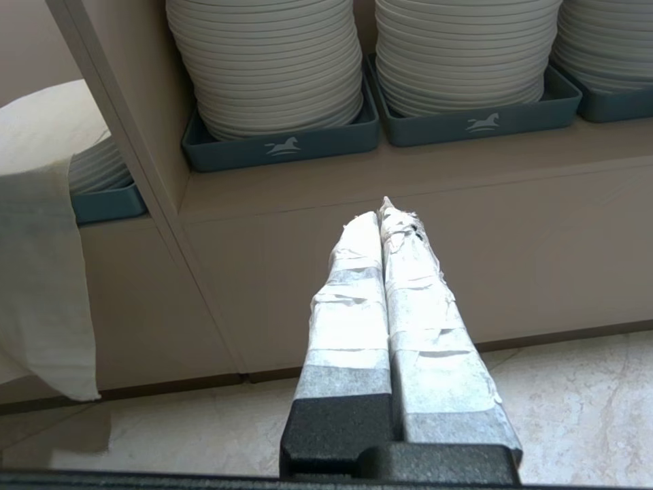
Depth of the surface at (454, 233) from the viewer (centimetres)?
57.1cm.
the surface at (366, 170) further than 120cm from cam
No.
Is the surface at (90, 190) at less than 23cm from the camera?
No.
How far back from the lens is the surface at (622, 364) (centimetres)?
72.7cm.
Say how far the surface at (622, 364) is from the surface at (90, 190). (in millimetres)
858mm.
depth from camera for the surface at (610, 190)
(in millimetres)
538mm.
